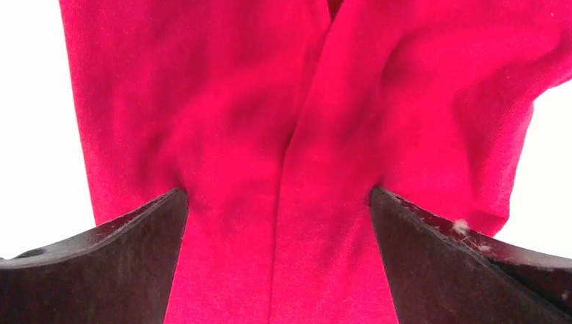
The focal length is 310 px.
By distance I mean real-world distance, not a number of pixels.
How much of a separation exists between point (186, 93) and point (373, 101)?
81 millimetres

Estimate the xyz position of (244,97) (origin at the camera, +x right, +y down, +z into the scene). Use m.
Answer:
(-0.018, -0.027, 0.133)

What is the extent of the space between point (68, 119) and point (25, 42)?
3.6 centimetres

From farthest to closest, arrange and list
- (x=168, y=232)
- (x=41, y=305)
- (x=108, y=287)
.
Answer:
(x=168, y=232) > (x=108, y=287) > (x=41, y=305)

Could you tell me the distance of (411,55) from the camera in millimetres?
127

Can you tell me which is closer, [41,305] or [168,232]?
[41,305]

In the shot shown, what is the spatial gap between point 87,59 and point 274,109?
8.4 cm

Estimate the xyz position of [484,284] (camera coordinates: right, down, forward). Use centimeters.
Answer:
(4.3, 2.6, 6.8)

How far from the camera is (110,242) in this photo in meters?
0.083

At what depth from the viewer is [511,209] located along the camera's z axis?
150mm

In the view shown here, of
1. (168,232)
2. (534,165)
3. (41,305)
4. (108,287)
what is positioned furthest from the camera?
(534,165)

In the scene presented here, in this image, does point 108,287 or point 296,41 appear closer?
point 108,287

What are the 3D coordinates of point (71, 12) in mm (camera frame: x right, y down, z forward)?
(-89, -62, 126)

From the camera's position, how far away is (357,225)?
5.91 inches

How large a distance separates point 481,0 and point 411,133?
0.186 ft

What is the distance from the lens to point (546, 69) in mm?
124

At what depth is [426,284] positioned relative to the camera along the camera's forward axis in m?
0.095

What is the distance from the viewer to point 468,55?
12.6 centimetres

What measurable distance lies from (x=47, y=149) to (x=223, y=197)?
3.48 inches

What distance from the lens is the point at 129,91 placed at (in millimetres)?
137

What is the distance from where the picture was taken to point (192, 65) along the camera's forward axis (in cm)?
13.2

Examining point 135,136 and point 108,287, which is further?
point 135,136

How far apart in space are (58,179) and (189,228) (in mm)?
69
